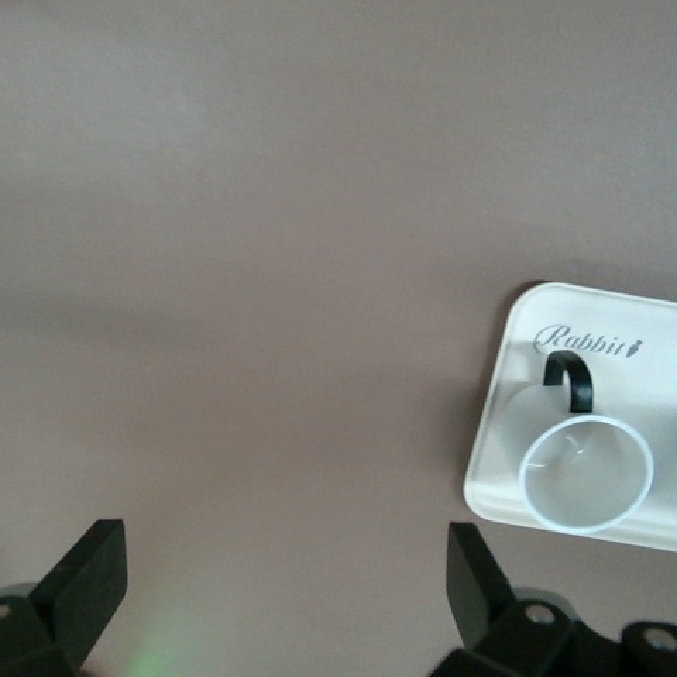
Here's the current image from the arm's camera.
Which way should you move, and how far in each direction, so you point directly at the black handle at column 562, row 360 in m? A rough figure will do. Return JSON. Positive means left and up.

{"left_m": -0.19, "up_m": 0.03}

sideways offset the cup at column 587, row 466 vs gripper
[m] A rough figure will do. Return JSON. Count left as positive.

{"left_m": -0.24}

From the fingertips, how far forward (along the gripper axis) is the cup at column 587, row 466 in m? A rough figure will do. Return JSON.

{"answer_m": 0.30}

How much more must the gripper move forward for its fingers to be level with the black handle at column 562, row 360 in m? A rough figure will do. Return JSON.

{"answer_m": 0.25}

